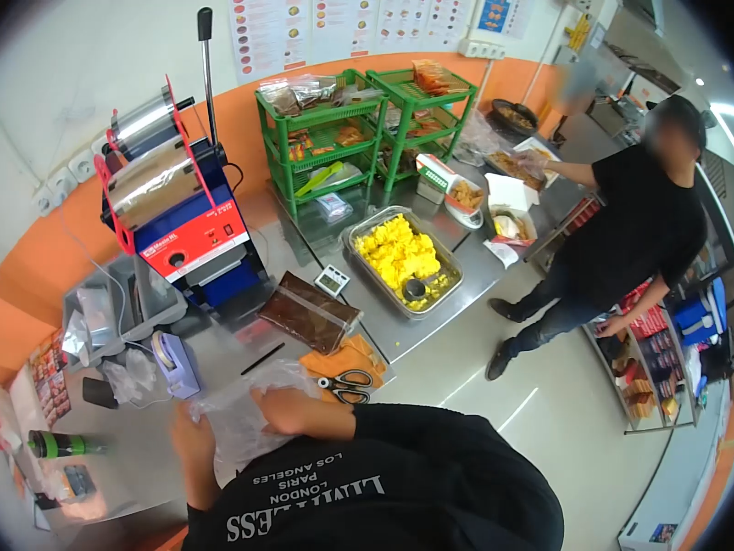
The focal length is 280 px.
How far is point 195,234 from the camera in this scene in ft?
1.411

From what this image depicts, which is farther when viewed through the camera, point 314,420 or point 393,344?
point 393,344

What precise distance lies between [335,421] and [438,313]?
17.33 inches

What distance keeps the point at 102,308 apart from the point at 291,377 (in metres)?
0.653

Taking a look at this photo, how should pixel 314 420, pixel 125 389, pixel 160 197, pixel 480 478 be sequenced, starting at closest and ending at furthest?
pixel 480 478 → pixel 160 197 → pixel 314 420 → pixel 125 389

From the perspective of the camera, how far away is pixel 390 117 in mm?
749

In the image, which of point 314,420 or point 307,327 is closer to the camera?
point 314,420

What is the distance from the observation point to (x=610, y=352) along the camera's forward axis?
1419 mm

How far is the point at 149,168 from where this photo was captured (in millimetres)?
267

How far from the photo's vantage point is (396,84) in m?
0.689

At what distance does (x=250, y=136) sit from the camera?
29.03 inches

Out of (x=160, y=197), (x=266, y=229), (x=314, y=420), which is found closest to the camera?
(x=160, y=197)

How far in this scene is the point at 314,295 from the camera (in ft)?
2.271

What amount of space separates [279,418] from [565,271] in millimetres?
1552

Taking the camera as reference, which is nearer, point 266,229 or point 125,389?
point 125,389

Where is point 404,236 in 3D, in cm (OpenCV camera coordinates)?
(10.5, -10.9, 76.9)

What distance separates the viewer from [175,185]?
29.9 centimetres

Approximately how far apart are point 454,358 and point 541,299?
26.69 inches

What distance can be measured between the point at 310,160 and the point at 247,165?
25.3 centimetres

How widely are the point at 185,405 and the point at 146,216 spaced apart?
1.167 ft

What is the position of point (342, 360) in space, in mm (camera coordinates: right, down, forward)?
(-56, 200, 638)

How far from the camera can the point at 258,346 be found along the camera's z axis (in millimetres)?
1028

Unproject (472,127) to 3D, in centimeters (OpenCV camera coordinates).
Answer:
(46.7, -64.0, 104.2)
